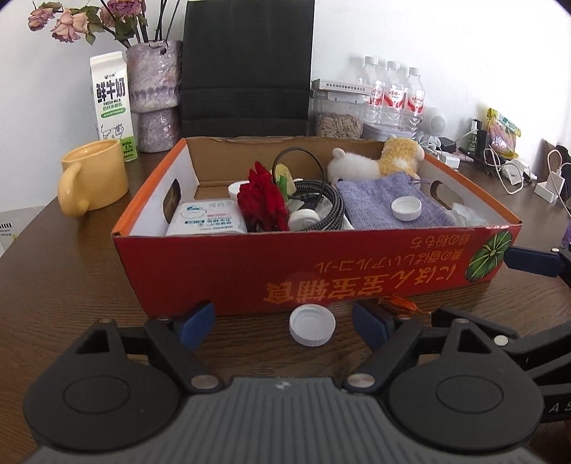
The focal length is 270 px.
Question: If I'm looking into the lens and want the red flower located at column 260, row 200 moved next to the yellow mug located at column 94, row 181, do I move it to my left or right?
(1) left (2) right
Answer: (2) right

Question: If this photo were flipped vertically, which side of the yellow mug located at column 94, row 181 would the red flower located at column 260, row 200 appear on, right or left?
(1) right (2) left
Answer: (1) right

